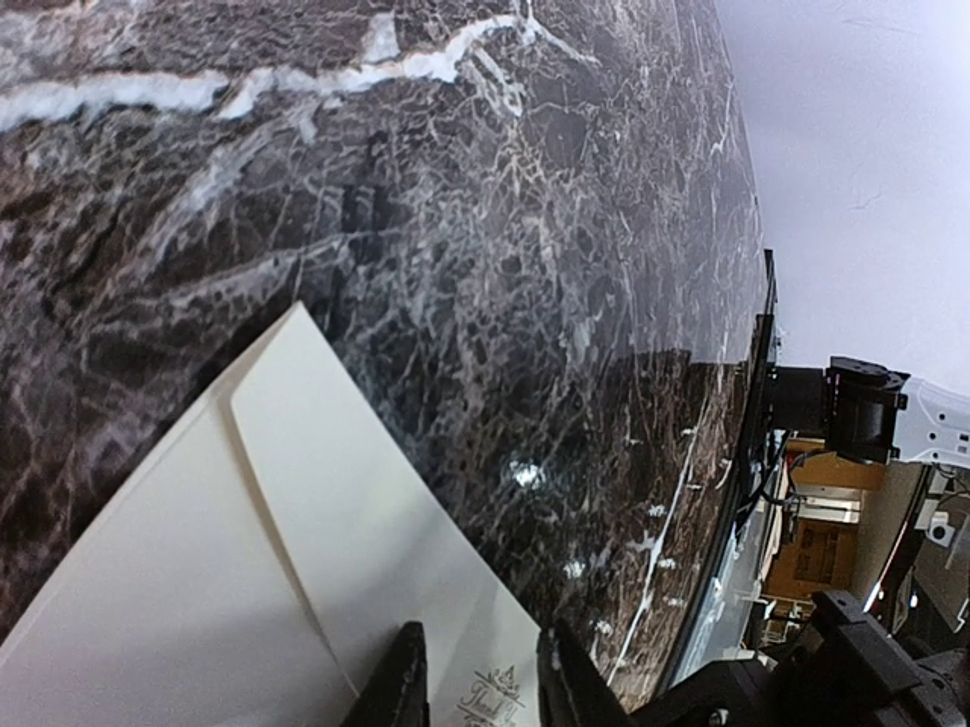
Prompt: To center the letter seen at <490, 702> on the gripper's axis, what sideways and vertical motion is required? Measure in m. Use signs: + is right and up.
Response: [0.002, -0.040]

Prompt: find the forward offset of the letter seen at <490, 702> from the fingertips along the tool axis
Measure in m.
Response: 0.008

